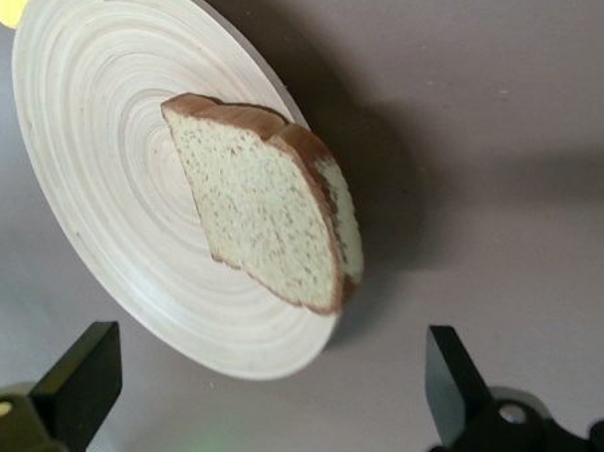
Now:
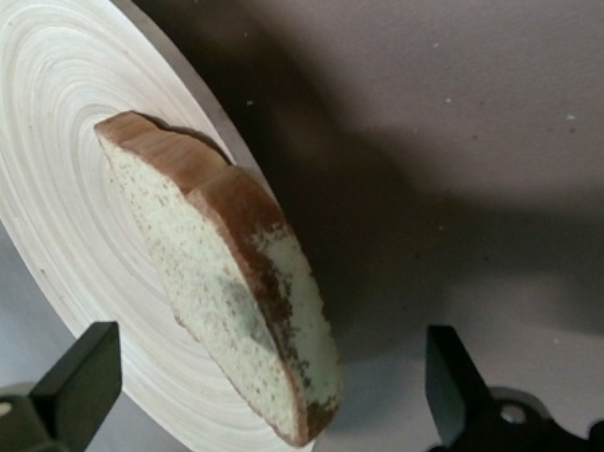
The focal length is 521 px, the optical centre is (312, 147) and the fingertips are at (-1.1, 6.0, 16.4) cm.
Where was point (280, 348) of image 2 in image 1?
[330, 233]
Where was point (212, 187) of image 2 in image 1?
[286, 133]
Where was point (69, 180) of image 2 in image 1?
[111, 153]
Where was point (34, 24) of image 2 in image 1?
[109, 26]
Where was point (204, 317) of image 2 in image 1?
[254, 239]
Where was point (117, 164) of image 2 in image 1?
[182, 131]
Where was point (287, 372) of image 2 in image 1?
[333, 250]
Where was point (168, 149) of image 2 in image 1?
[241, 114]
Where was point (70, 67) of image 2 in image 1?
[134, 60]
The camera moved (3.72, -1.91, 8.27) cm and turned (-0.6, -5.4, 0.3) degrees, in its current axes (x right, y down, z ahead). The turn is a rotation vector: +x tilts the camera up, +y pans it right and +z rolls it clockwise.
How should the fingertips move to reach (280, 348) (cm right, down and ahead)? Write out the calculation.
In image 1: (330, 233)
Lens distortion: small
Corrected for the turn = (330, 233) rotated by (0.6, 5.4, -0.3) degrees = (380, 228)
Disparity in y = 228 − 348 = -120 px
Pixels from centre = 228 − 147 = 81 px
Depth = (focal length × move down − pixels from centre × move ahead) ÷ disparity = (521 × (-1.91) − 81 × 8.27) ÷ (-120) = (-995.11 − 669.87) ÷ (-120) = -1664.98 ÷ (-120) = 13.9 cm
Right of the camera = (x − centre x) × depth ÷ focal length = (280 − 312) × 13.9 ÷ 521 = -0.9 cm
Down from the camera = (y − centre y) × depth ÷ focal length = (348 − 147) × 13.9 ÷ 521 = 5.4 cm
Offset = (right, down, depth) − fingertips = (-0.9, 5.4, 13.9) − (-1.1, 6.0, 16.4) = (0.2, -0.6, -2.5) cm
Between the fingers? yes
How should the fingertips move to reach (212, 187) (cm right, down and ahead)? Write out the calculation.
In image 1: (286, 133)
Lens distortion: small
Corrected for the turn = (286, 133) rotated by (0.6, 5.4, -0.3) degrees = (335, 128)
Disparity in x = 335 − 212 = 123 px
Pixels from centre = 335 − 312 = 23 px
Depth = (focal length × move right − pixels from centre × move ahead) ÷ disparity = (521 × 3.72 − 23 × 8.27) ÷ 123 = (1938.12 − 190.21) ÷ 123 = 1747.91 ÷ 123 = 14.2 cm
Right of the camera = (x − centre x) × depth ÷ focal length = (212 − 312) × 14.2 ÷ 521 = -2.7 cm
Down from the camera = (y − centre y) × depth ÷ focal length = (187 − 147) × 14.2 ÷ 521 = 1.1 cm
Offset = (right, down, depth) − fingertips = (-2.7, 1.1, 14.2) − (-1.1, 6.0, 16.4) = (-1.6, -4.9, -2.2) cm
Between the fingers? no
